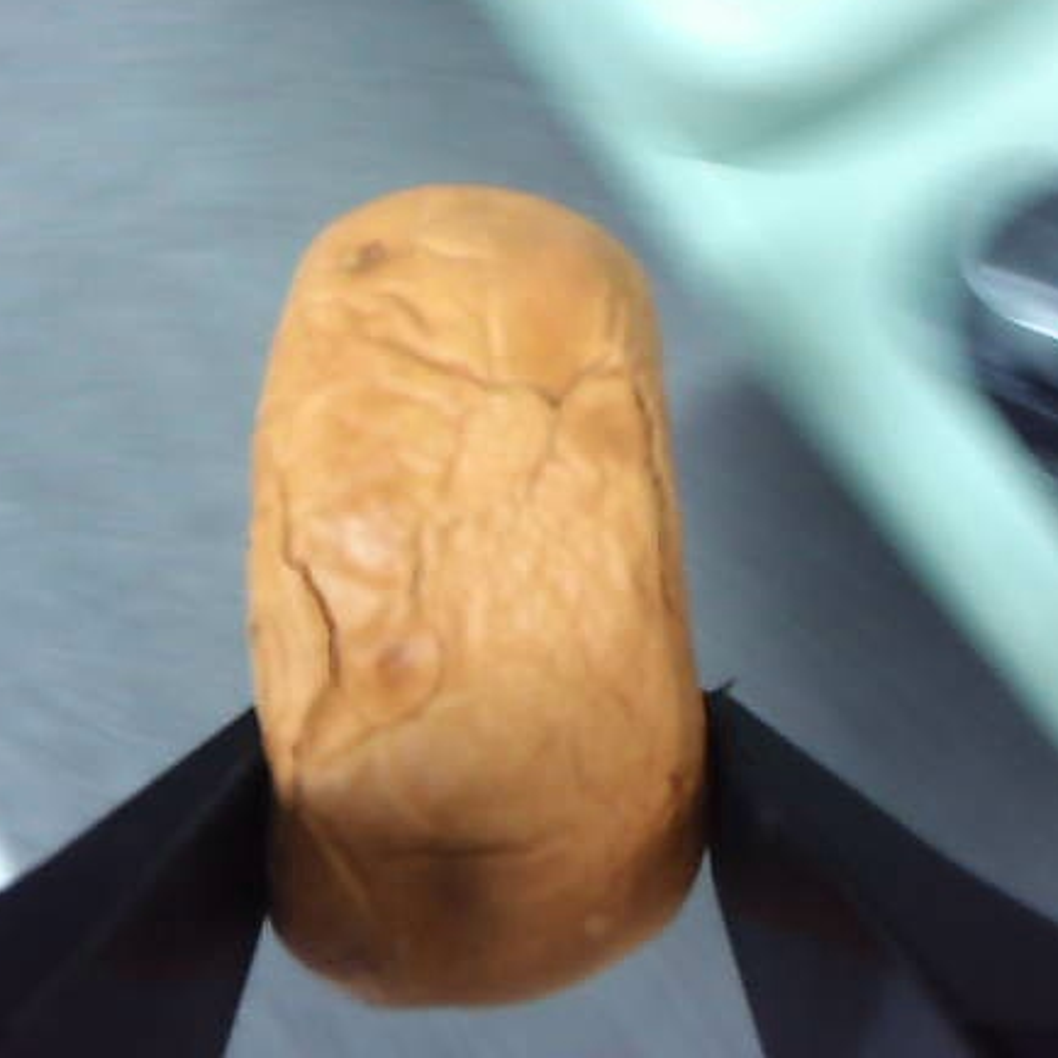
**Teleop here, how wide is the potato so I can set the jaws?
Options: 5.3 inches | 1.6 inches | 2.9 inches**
1.6 inches

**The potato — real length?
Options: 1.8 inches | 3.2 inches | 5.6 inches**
3.2 inches

